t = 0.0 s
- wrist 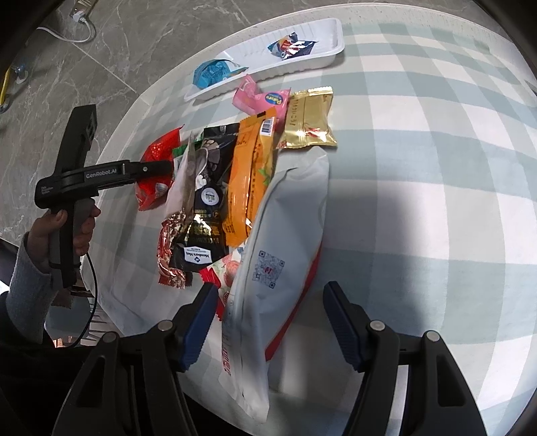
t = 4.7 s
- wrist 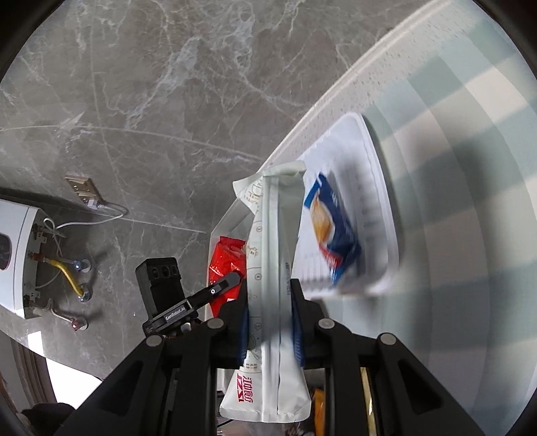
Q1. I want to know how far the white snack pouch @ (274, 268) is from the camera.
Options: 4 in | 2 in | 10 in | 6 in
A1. 4 in

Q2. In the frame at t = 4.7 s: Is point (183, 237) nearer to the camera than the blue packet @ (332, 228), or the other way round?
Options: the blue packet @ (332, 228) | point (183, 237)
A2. the blue packet @ (332, 228)

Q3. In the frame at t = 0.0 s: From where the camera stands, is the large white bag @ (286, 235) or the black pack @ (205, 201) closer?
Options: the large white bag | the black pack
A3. the large white bag

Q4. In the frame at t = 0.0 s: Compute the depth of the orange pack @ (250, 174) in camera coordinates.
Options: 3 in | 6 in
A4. 6 in

